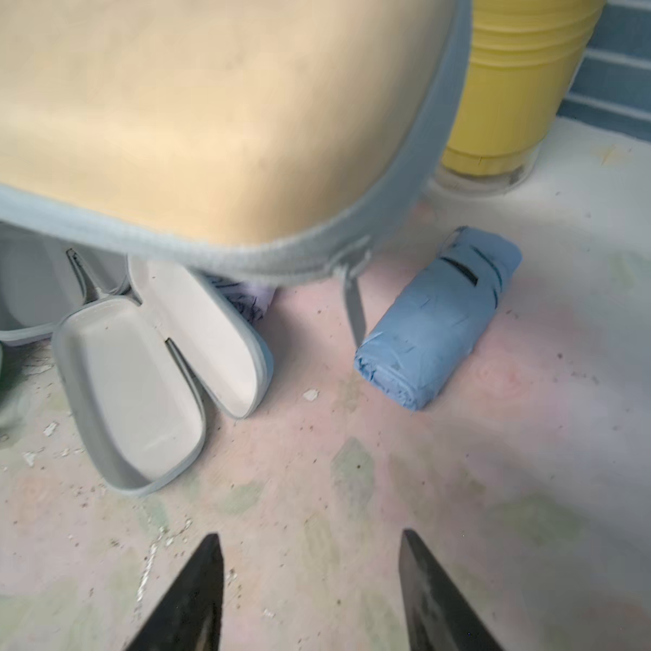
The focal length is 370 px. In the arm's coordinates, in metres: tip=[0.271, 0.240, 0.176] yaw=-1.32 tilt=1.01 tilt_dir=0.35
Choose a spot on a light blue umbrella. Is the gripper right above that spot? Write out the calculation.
Light blue umbrella: pixel (439, 315)
Where the gripper would land: (343, 563)
Gap right in the picture ≈ 0.079 m
Gap up in the picture ≈ 0.145 m
Picture right, in the arm's axes = (cos(yaw), sin(yaw)) = (cos(-1.32), sin(-1.32)) = (0.248, -0.969)
Picture up, in the arm's axes = (-sin(yaw), cos(yaw)) = (0.969, 0.248)
Move = gap right × picture right + gap up × picture up = 0.079 × (0.248, -0.969) + 0.145 × (0.969, 0.248) = (0.160, -0.041) m
New position = tip + move = (0.271, 0.240) + (0.160, -0.041) = (0.431, 0.199) m
Distance to move = √(0.160² + (-0.041)²) = 0.165 m
Lined up (within 0.02 m)? 0.165 ≥ 0.02, so no
